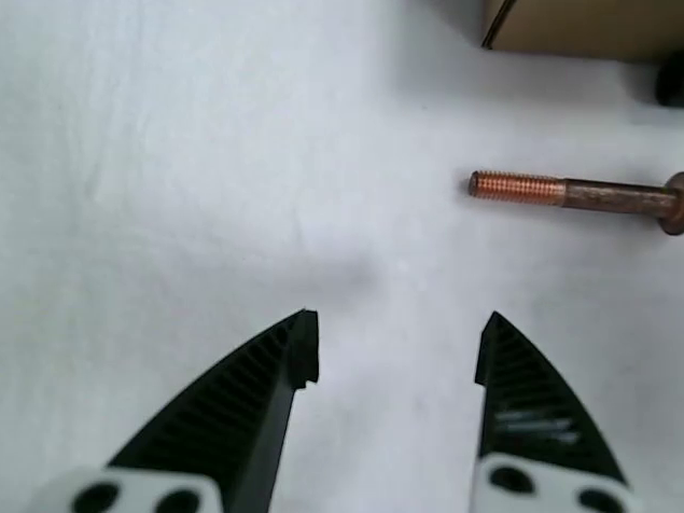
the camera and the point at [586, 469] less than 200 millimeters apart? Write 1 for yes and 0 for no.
1
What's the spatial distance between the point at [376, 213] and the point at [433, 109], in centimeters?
~4.3 centimeters
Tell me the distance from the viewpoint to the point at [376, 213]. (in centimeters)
~17.0 centimeters
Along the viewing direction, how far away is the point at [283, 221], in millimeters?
~169 millimeters
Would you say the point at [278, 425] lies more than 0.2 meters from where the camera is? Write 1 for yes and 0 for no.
0
